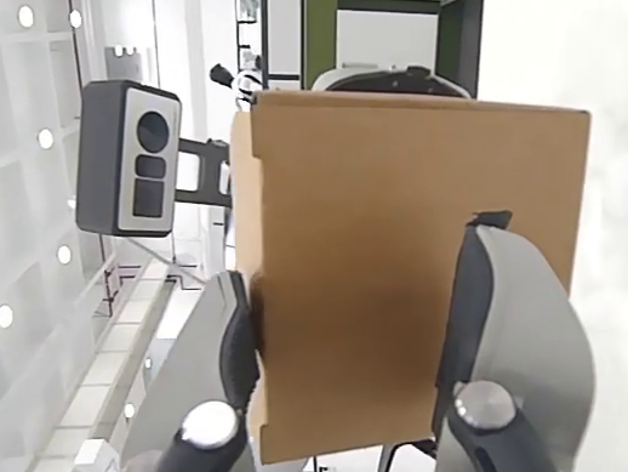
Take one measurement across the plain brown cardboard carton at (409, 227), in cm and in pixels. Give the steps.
Real span ≈ 8.9 cm
Edge pixels: (409, 96), (409, 438)
Apparent span = 438 - 96 = 342 px
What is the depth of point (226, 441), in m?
0.080
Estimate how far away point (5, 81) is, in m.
4.375
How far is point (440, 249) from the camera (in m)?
0.145
